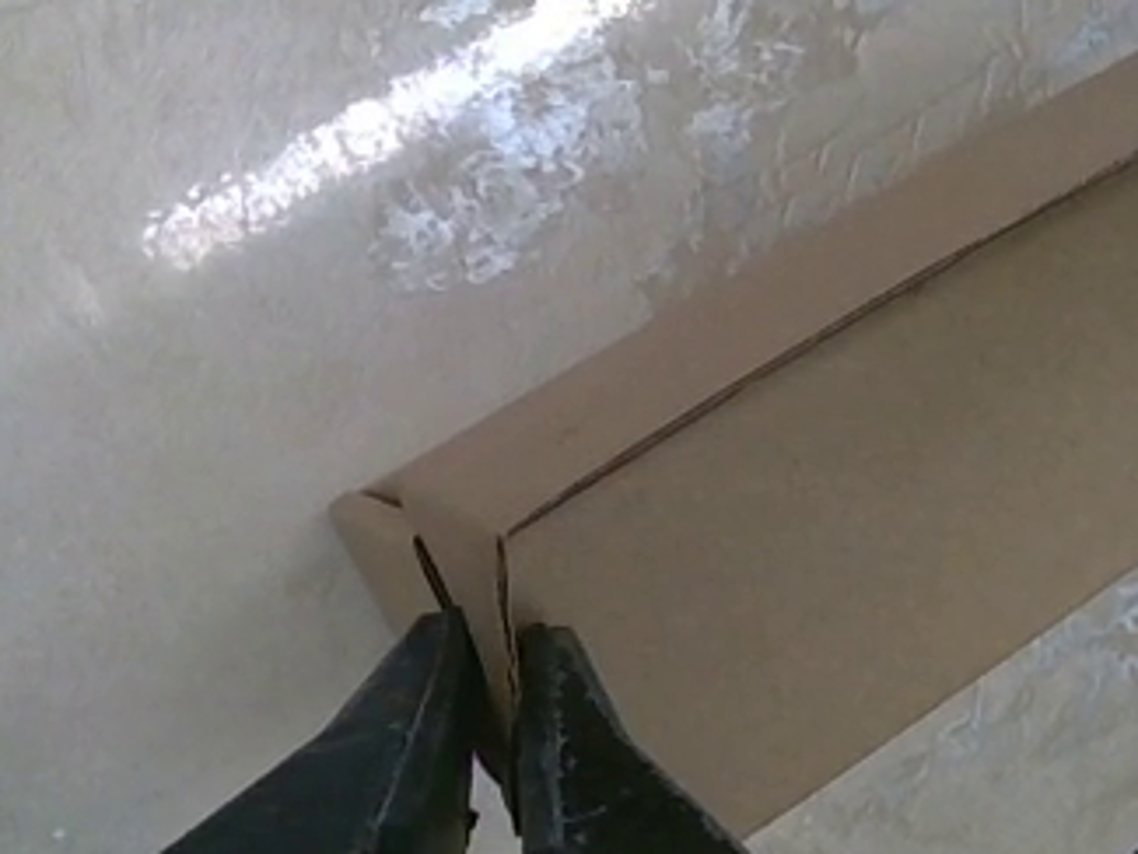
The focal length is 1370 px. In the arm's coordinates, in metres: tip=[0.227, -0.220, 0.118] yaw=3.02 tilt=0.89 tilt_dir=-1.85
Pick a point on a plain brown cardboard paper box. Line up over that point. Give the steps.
Plain brown cardboard paper box: pixel (810, 498)
Spot straight below the gripper: (420, 579)
Gap right in the picture ~ 0.040 m
Gap up in the picture ~ 0.015 m
Picture right, in the arm's axes = (cos(yaw), sin(yaw)) = (cos(3.02), sin(3.02)) = (-0.993, 0.121)
Picture up, in the arm's axes = (-sin(yaw), cos(yaw)) = (-0.121, -0.993)
Move = gap right * picture right + gap up * picture up = 0.040 * (-0.993, 0.121) + 0.015 * (-0.121, -0.993) = (-0.042, -0.010) m
New position = tip + move = (0.227, -0.220) + (-0.042, -0.010) = (0.185, -0.230) m
Length of the move = sqrt((-0.042)**2 + (-0.010)**2) = 0.043 m
Lined up before moving (within 0.02 m)? 0.043 >= 0.02, so no
